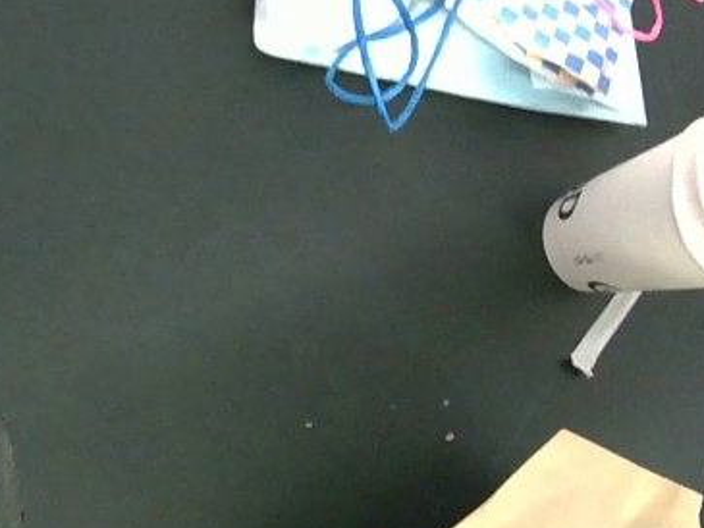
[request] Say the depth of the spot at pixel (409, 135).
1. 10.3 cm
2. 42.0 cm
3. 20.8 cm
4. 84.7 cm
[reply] 2.
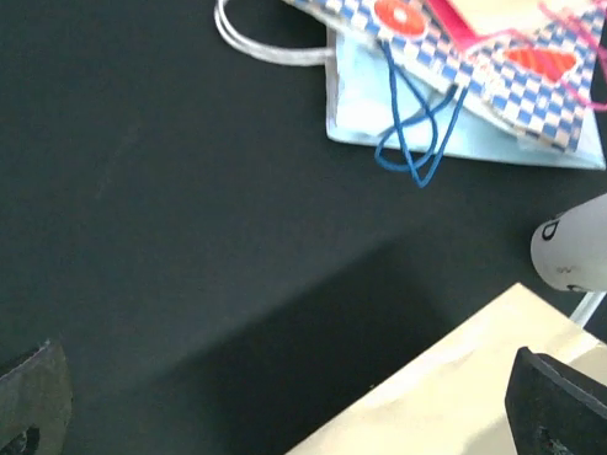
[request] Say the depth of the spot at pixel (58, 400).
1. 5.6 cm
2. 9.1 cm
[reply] 2.
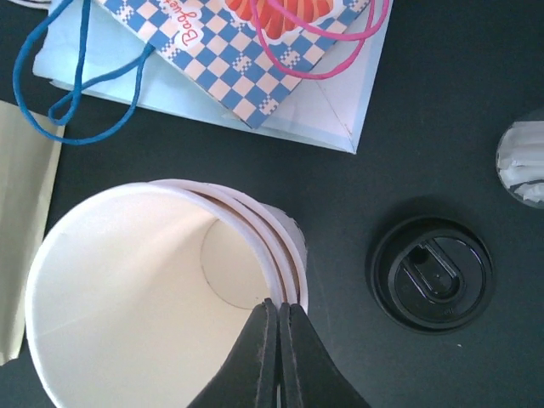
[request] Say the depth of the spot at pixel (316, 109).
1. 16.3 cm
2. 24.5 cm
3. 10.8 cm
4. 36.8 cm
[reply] 2.
